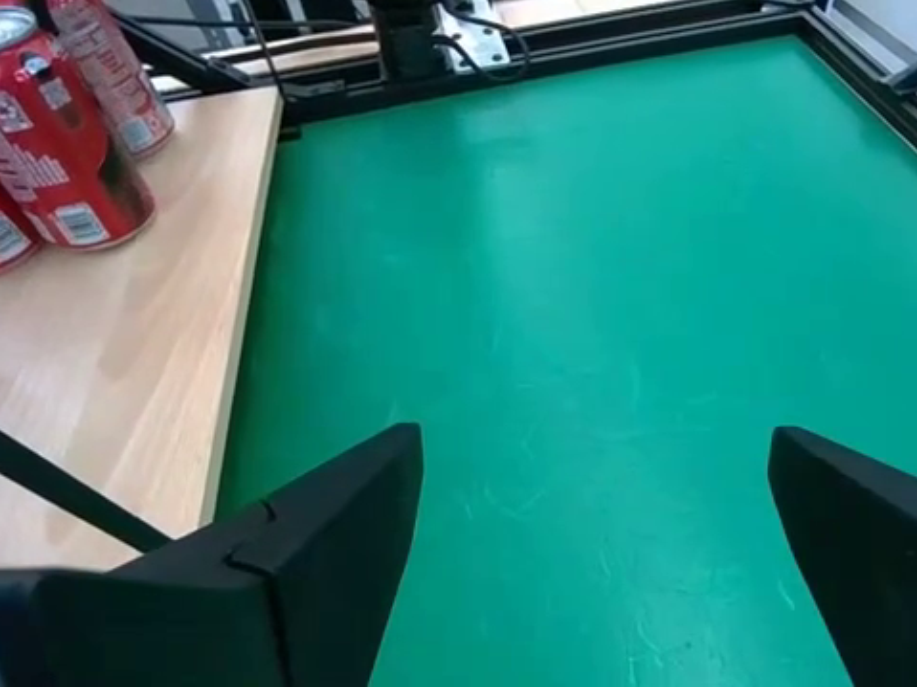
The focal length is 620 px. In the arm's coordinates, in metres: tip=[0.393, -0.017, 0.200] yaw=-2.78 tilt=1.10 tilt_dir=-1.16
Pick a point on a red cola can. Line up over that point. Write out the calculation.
Red cola can: at (0, 73)
Spot straight below the gripper: below the image
Error right in the image ≈ -0.279 m
Error up in the image ≈ 0.239 m
Image right, in the arm's axes = (cos(yaw), sin(yaw)) = (cos(-2.78), sin(-2.78)) = (-0.935, -0.354)
Image up, in the arm's axes = (-sin(yaw), cos(yaw)) = (0.354, -0.935)
Move = error right * image right + error up * image up = -0.279 * (-0.935, -0.354) + 0.239 * (0.354, -0.935) = (0.345, -0.125) m
Goal = tip + move = (0.393, -0.017) + (0.345, -0.125) = (0.738, -0.142) m
Length of the move = sqrt(0.345^2 + (-0.125)^2) = 0.367 m
Lined up to begin with (within 0.02 m)? 0.367 >= 0.02, so no
